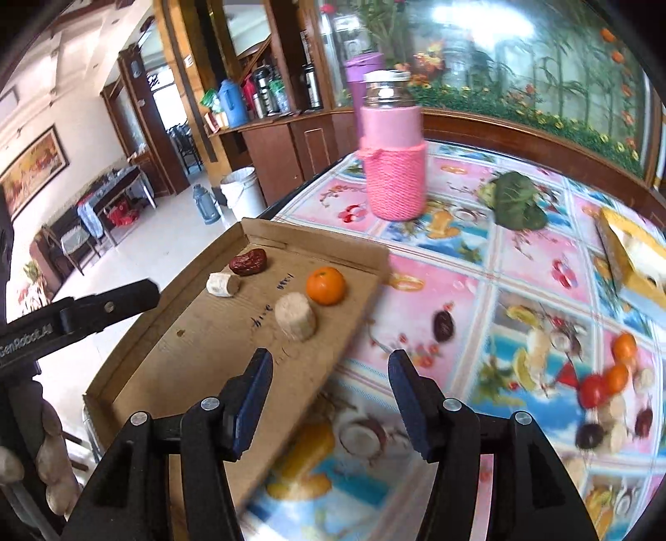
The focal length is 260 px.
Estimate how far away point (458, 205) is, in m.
0.320
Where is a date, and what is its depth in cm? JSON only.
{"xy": [253, 261], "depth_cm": 27.3}
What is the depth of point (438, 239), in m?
0.278
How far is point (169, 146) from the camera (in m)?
2.659
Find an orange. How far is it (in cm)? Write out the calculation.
Pixel: (327, 286)
Edge pixels: (306, 286), (346, 286)
Size in the image = 346 - 306 = 40 px
Physical size ≈ 3.6 cm
Distance from the camera = focal length * physical size / size in the image = 260 * 3.6 / 40 = 23.4 cm
